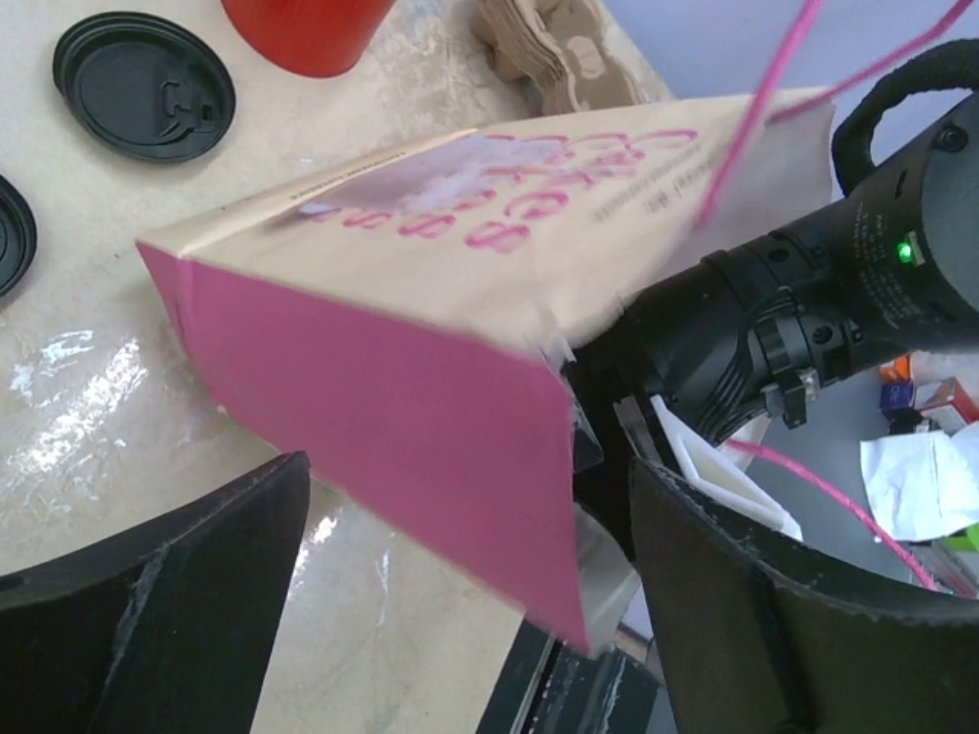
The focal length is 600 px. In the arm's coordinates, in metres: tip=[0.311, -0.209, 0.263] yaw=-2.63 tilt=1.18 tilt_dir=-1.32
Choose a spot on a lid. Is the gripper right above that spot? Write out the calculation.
Lid: at (138, 77)
Spot straight below the gripper: (253, 504)
Error right in the picture ≈ -0.095 m
Error up in the picture ≈ 0.247 m
Picture right, in the arm's axes = (cos(yaw), sin(yaw)) = (cos(-2.63), sin(-2.63)) = (-0.872, -0.490)
Picture up, in the arm's axes = (-sin(yaw), cos(yaw)) = (0.490, -0.872)
Move = error right × picture right + error up × picture up = -0.095 × (-0.872, -0.490) + 0.247 × (0.490, -0.872) = (0.204, -0.169) m
Target = tip + move = (0.311, -0.209) + (0.204, -0.169) = (0.515, -0.378) m
Distance to move = √(0.204² + (-0.169)²) = 0.265 m
Lined up (within 0.02 m)? 0.265 ≥ 0.02, so no
